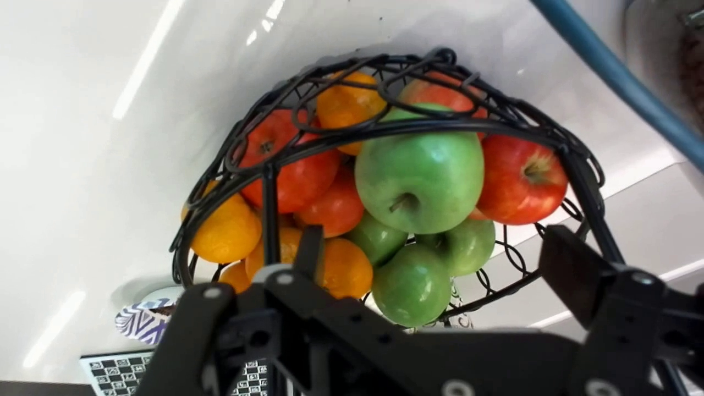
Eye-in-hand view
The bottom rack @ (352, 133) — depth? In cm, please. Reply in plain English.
18.8cm.
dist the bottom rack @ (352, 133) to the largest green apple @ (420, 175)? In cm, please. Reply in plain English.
That's roughly 4.0cm.
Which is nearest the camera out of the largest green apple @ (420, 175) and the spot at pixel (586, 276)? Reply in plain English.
It's the spot at pixel (586, 276).
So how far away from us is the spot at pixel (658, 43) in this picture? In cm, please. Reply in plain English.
The depth is 23.4cm.
